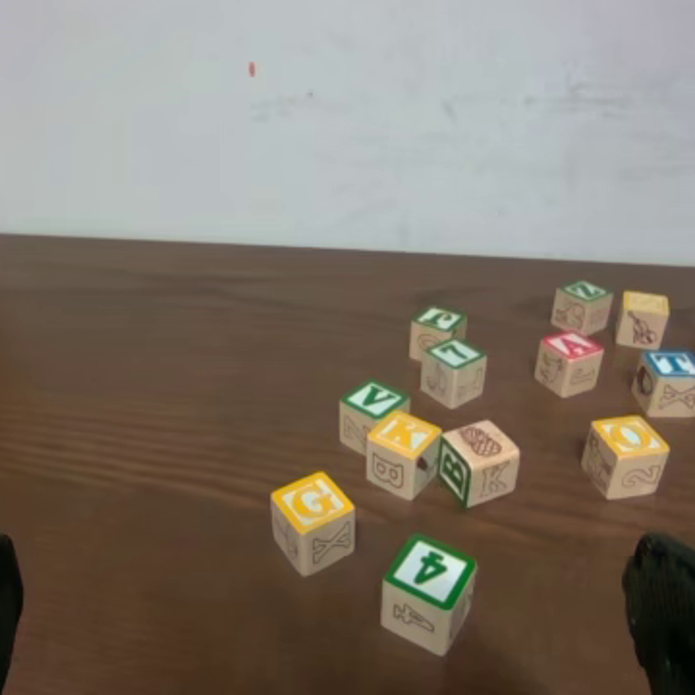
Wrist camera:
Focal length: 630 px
The yellow-faced cube at <628, 450> sits 0.317 m from the camera.
To line the gripper up with the yellow-faced cube at <628, 450>, it needs to move 0.158 m to the right.
